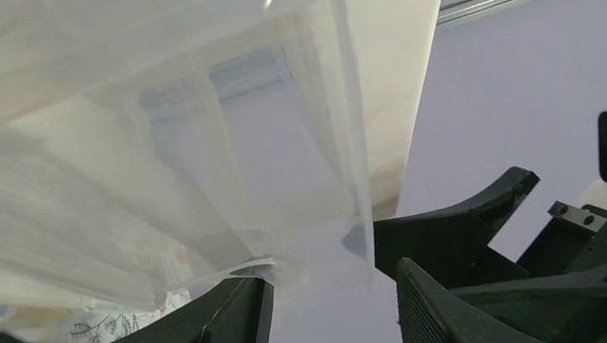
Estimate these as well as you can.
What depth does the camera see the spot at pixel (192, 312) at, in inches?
3.7 inches

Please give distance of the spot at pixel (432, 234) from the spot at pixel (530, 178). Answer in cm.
7.1 centimeters

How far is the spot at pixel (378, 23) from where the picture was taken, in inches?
3.9 inches

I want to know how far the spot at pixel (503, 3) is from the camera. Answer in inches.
27.8 inches

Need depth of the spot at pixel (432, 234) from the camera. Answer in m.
0.248 meters

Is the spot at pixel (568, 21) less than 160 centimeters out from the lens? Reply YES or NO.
YES

